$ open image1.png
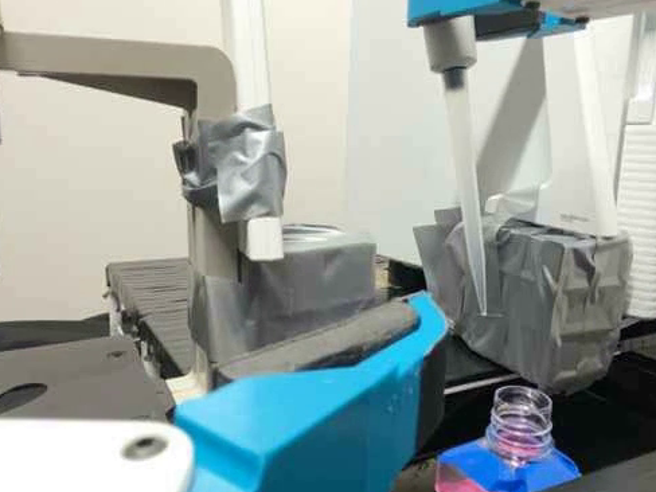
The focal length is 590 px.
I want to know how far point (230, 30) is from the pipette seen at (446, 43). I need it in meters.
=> 0.138 metres
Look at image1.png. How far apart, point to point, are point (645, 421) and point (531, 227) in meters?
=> Roughly 0.396 metres in a straight line.
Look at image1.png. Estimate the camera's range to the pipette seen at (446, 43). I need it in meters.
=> About 0.379 metres from the camera.
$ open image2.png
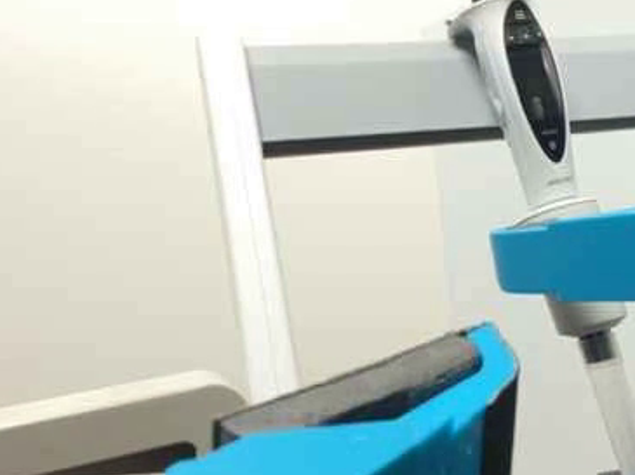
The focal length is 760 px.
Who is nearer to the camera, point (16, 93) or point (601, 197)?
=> Point (601, 197).
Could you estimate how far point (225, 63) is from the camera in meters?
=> Looks like 0.351 metres.
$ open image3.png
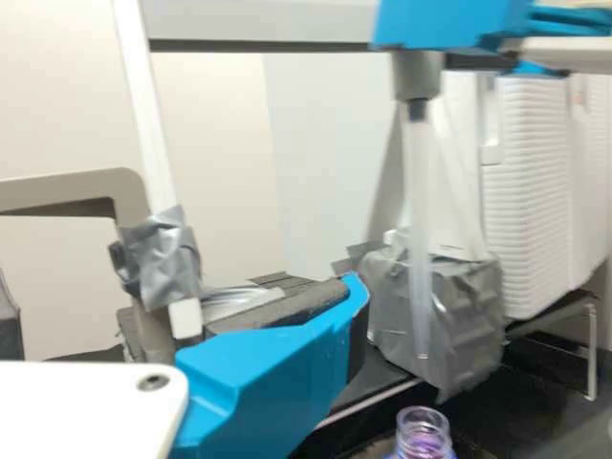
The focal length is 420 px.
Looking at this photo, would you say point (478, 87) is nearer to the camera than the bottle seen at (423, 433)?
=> No.
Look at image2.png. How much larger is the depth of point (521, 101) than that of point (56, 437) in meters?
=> My estimate is 0.057 metres.
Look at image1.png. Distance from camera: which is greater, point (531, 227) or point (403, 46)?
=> Point (403, 46) is farther.
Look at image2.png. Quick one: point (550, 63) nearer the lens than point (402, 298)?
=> Yes.
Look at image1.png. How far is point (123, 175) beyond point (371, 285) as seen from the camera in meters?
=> 0.635 metres more distance.
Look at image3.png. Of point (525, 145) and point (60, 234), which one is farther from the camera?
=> Point (60, 234) lies farther out.
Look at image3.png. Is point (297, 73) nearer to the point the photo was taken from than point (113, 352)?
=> Yes.
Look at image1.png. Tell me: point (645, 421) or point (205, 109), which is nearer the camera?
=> The nearer one is point (205, 109).
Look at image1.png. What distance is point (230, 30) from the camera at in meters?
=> Roughly 0.353 metres.
